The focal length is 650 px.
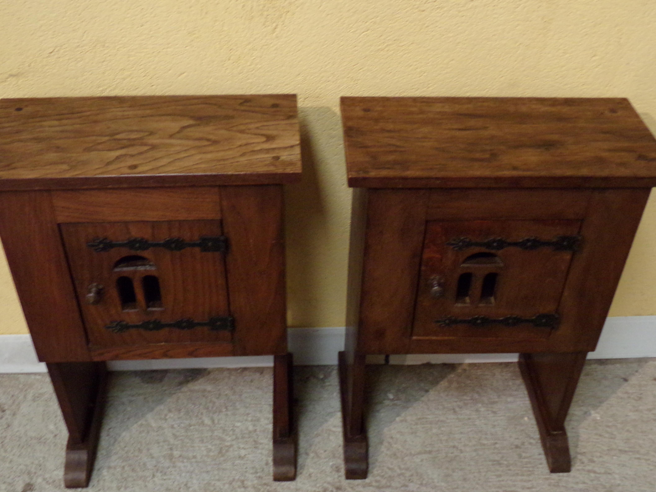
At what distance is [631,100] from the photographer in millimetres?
1238

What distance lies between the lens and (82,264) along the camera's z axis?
1.04 m

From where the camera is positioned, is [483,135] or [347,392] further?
[347,392]

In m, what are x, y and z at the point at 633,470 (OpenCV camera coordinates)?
(0.65, 0.48, 1.39)

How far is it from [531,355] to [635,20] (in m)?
0.77

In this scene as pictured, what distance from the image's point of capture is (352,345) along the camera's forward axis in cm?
128

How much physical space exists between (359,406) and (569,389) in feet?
1.39

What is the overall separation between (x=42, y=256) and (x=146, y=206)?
0.65ft

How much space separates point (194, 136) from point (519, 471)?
962 millimetres

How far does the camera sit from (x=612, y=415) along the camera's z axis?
1.50m

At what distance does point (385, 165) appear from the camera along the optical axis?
98cm

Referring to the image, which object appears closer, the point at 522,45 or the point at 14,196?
the point at 14,196

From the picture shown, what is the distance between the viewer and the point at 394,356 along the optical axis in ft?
5.27

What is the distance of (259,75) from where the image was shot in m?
1.18

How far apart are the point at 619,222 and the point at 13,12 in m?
1.05

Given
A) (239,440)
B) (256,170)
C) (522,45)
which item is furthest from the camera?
(239,440)

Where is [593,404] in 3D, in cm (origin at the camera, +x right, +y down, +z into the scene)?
(62, 37, 153)

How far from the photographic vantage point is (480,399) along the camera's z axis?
5.02 feet

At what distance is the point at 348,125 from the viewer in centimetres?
107

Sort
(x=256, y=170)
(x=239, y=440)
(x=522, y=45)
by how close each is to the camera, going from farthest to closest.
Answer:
(x=239, y=440)
(x=522, y=45)
(x=256, y=170)

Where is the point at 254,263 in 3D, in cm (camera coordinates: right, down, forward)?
(-12, 3, 106)

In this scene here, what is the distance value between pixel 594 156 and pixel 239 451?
0.93 m

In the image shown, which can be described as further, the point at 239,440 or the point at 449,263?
the point at 239,440
